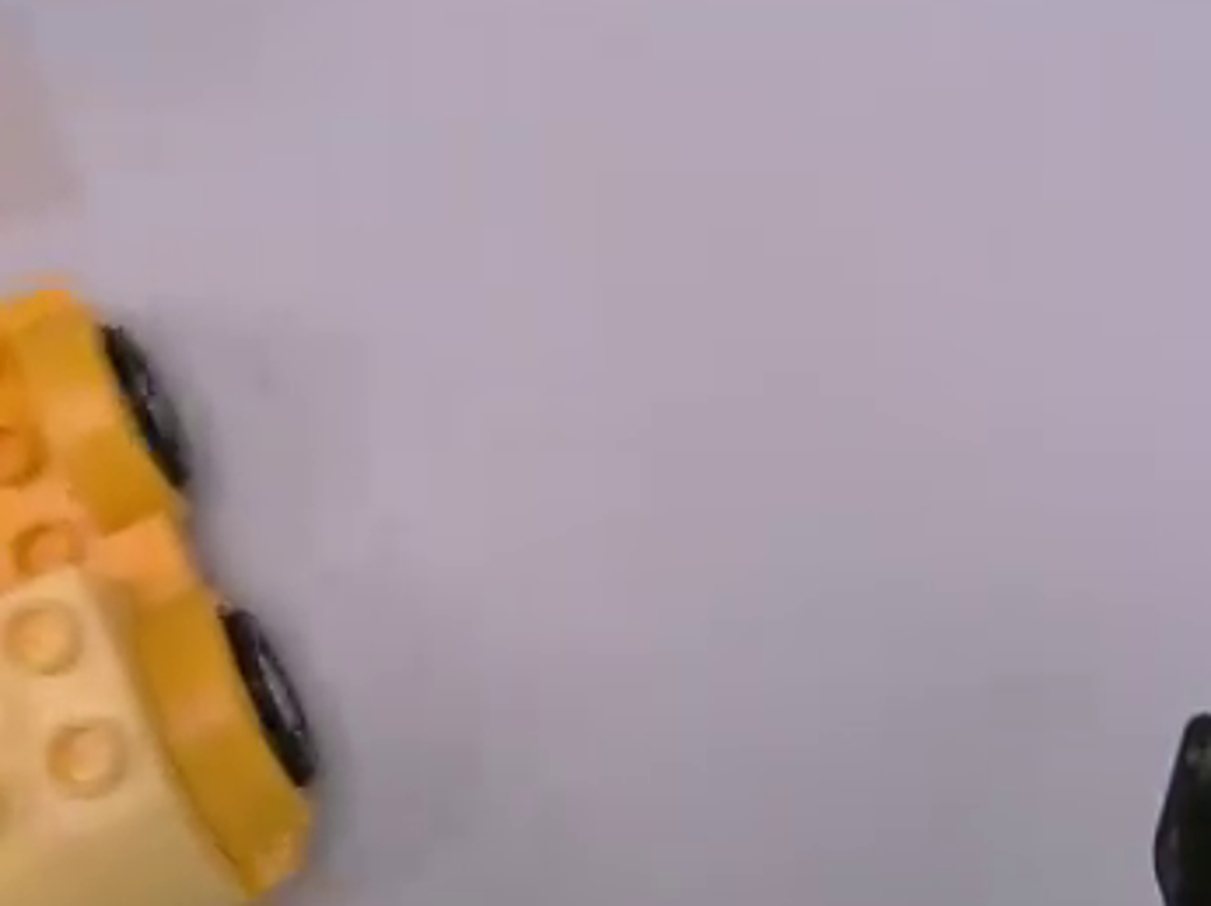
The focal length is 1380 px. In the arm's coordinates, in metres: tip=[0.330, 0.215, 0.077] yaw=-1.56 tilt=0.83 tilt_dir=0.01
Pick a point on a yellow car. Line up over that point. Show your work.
Yellow car: pixel (82, 764)
Where the gripper would land: (505, 821)
Gap right in the image ≈ -0.052 m
Gap up in the image ≈ 0.007 m
Image right, in the arm's axes = (cos(yaw), sin(yaw)) = (cos(-1.56), sin(-1.56)) = (0.011, -1.000)
Image up, in the arm's axes = (-sin(yaw), cos(yaw)) = (1.000, 0.011)
Move = gap right * image right + gap up * image up = -0.052 * (0.011, -1.000) + 0.007 * (1.000, 0.011) = (0.006, 0.052) m
Goal = tip + move = (0.330, 0.215) + (0.006, 0.052) = (0.336, 0.267) m
Distance to move = sqrt(0.006^2 + 0.052^2) = 0.052 m
Lined up before the move (within 0.02 m)? 0.052 >= 0.02, so no
